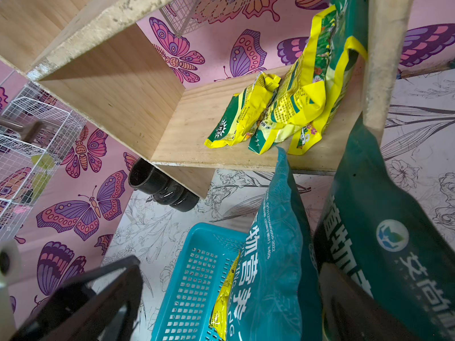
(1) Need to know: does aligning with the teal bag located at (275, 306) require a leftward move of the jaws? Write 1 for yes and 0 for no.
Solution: 0
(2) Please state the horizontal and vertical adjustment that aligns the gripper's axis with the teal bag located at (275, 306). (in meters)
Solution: Right 0.030 meters, down 0.055 meters.
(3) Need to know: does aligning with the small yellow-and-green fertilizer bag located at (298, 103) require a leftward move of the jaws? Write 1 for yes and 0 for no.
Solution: 0
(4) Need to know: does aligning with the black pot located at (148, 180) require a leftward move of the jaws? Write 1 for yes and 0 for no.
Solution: 1
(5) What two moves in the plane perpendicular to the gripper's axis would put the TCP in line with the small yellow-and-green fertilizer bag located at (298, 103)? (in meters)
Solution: Right 0.061 meters, up 0.057 meters.
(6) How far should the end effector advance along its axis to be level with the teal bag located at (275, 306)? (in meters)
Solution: 0.018 meters.
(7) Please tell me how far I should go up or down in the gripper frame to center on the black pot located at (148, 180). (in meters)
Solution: Down 0.138 meters.
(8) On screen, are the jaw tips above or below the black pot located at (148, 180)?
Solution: Below.
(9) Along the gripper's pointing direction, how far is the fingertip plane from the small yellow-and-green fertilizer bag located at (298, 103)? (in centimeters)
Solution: 12.4 centimeters.
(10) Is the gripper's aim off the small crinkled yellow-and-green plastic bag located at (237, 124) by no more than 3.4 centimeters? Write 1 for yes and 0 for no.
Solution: 1
